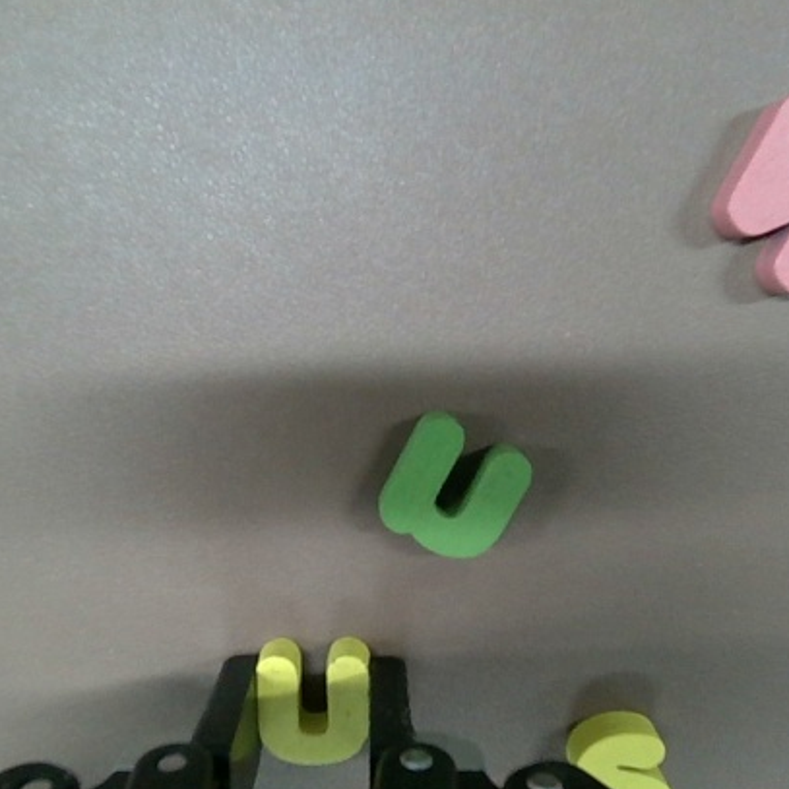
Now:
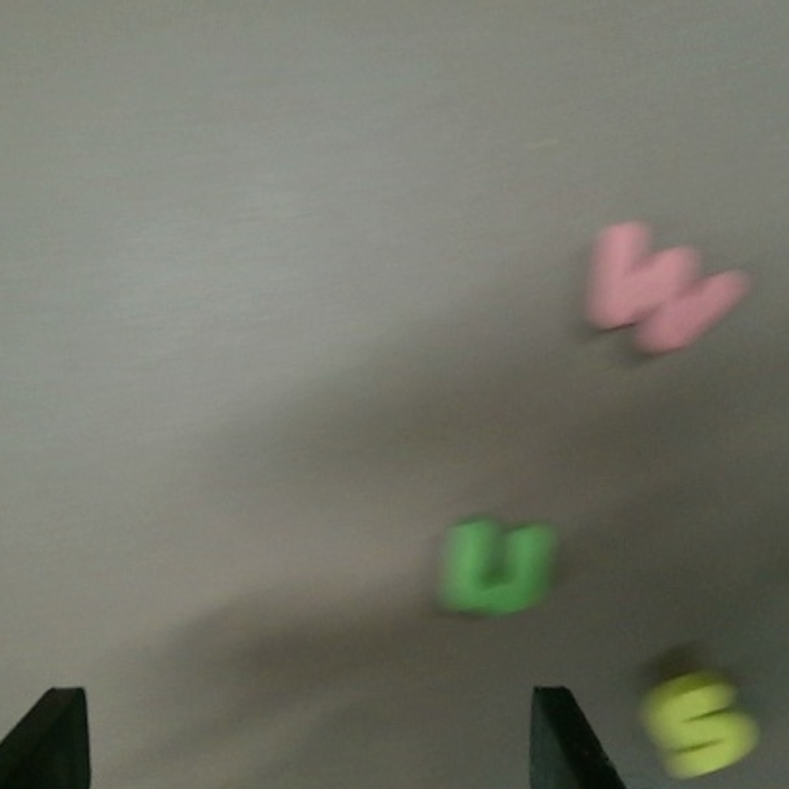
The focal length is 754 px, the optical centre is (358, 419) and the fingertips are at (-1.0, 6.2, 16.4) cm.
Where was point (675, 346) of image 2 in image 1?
out of view
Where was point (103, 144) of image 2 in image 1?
out of view
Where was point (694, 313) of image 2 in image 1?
out of view
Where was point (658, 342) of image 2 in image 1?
[773, 275]
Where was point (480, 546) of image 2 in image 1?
[453, 454]
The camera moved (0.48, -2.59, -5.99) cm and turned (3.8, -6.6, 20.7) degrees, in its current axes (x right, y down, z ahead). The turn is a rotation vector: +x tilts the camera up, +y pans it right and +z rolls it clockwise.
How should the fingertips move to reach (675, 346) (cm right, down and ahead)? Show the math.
In image 1: out of view, so can't triangulate
Estimated depth ≈ 18.8 cm
Right of the camera = (x − centre x) × depth / focal length = (675 − 358) × 18.8 / 754 = 7.9 cm
Down from the camera = (y − centre y) × depth / focal length = (346 − 419) × 18.8 / 754 = -1.8 cm
Offset = (right, down, depth) − fingertips = (7.9, -1.8, 18.8) − (-1.0, 6.2, 16.4) = (8.9, -8.0, 2.4) cm
Between the fingers? no
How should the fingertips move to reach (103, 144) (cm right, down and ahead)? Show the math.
In image 1: out of view, so can't triangulate
Estimated depth ≈ 19.4 cm
Right of the camera = (x − centre x) × depth / focal length = (103 − 358) × 19.4 / 754 = -6.6 cm
Down from the camera = (y − centre y) × depth / focal length = (144 − 419) × 19.4 / 754 = -7.1 cm
Offset = (right, down, depth) − fingertips = (-6.6, -7.1, 19.4) − (-1.0, 6.2, 16.4) = (-5.6, -13.3, 3.0) cm
Between the fingers? no
